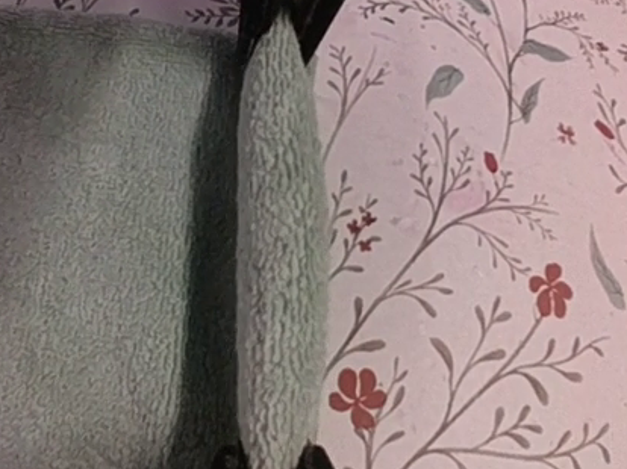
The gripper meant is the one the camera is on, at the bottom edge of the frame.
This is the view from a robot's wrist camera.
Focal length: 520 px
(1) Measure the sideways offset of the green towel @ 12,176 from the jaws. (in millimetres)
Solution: left by 68 mm
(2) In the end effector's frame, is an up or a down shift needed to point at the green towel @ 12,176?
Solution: up
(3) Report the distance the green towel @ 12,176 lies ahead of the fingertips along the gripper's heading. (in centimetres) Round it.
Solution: approximately 5 cm
